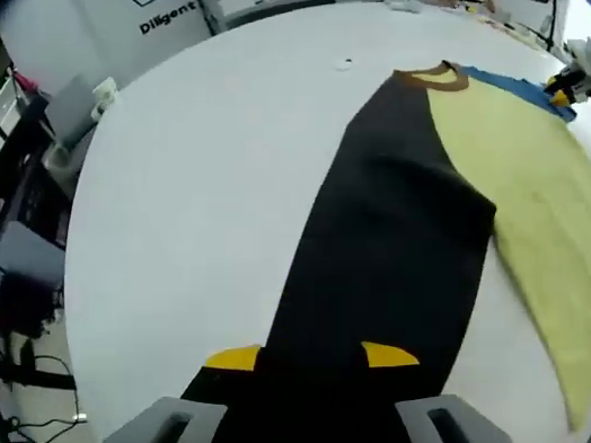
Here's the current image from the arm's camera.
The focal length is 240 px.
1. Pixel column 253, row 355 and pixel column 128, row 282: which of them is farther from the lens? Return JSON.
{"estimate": "pixel column 128, row 282"}
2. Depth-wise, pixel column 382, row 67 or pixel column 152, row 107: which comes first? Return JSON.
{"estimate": "pixel column 382, row 67"}
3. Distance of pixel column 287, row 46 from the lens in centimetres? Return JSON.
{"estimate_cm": 36.8}
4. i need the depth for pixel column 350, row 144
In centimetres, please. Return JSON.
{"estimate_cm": 19.4}
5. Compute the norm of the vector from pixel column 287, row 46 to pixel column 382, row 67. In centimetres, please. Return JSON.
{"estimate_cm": 20.2}
